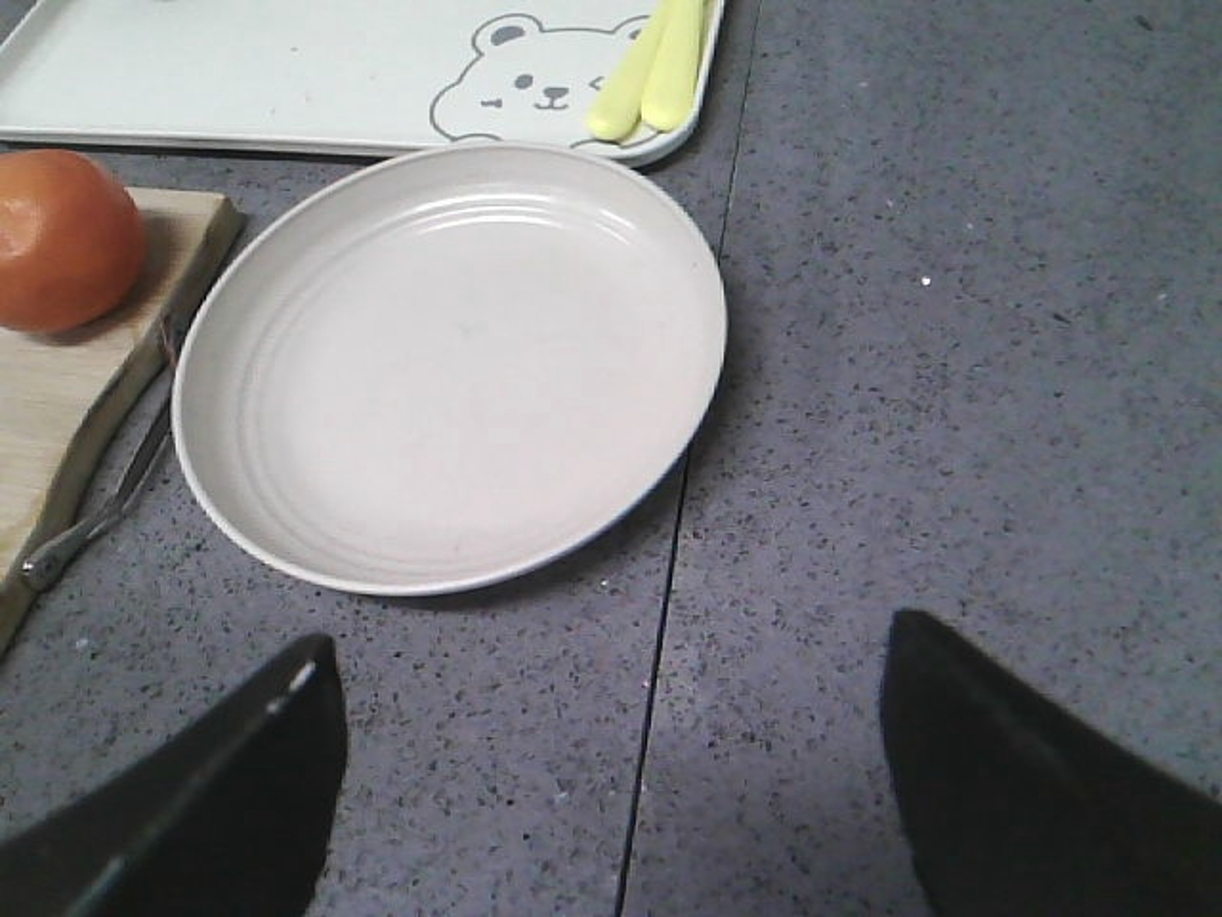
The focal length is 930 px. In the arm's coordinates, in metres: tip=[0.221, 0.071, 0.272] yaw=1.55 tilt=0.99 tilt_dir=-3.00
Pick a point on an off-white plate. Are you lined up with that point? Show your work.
Off-white plate: pixel (451, 363)
Where the gripper would land if lowered vertically: (771, 895)
Gap right in the picture ≈ -0.095 m
Gap up in the picture ≈ 0.184 m
Picture right, in the arm's axes = (cos(yaw), sin(yaw)) = (cos(1.55), sin(1.55)) = (0.021, 1.000)
Picture up, in the arm's axes = (-sin(yaw), cos(yaw)) = (-1.000, 0.021)
Move = gap right × picture right + gap up × picture up = -0.095 × (0.021, 1.000) + 0.184 × (-1.000, 0.021) = (-0.186, -0.091) m
Target = tip + move = (0.221, 0.071) + (-0.186, -0.091) = (0.035, -0.020) m
Distance to move = √((-0.186)² + (-0.091)²) = 0.207 m
Lined up (within 0.02 m)? 0.207 ≥ 0.02, so no
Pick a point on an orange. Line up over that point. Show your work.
Orange: pixel (63, 239)
Where the gripper would land if lowered vertically: (771, 895)
Gap right in the picture ≈ -0.221 m
Gap up in the picture ≈ 0.220 m
Picture right, in the arm's axes = (cos(yaw), sin(yaw)) = (cos(1.55), sin(1.55)) = (0.021, 1.000)
Picture up, in the arm's axes = (-sin(yaw), cos(yaw)) = (-1.000, 0.021)
Move = gap right × picture right + gap up × picture up = -0.221 × (0.021, 1.000) + 0.220 × (-1.000, 0.021) = (-0.225, -0.216) m
Target = tip + move = (0.221, 0.071) + (-0.225, -0.216) = (-0.004, -0.145) m
Distance to move = √((-0.225)² + (-0.216)²) = 0.312 m
Lined up to begin with (within 0.02 m)? 0.312 ≥ 0.02, so no
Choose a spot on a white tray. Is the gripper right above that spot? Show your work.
White tray: pixel (249, 73)
Where the gripper would land if lowered vertically: (771, 895)
Gap right in the picture ≈ -0.209 m
Gap up in the picture ≈ 0.382 m
Picture right, in the arm's axes = (cos(yaw), sin(yaw)) = (cos(1.55), sin(1.55)) = (0.021, 1.000)
Picture up, in the arm's axes = (-sin(yaw), cos(yaw)) = (-1.000, 0.021)
Move = gap right × picture right + gap up × picture up = -0.209 × (0.021, 1.000) + 0.382 × (-1.000, 0.021) = (-0.386, -0.201) m
Target = tip + move = (0.221, 0.071) + (-0.386, -0.201) = (-0.165, -0.130) m
Distance to move = √((-0.386)² + (-0.201)²) = 0.435 m
Lined up (within 0.02 m)? 0.435 ≥ 0.02, so no
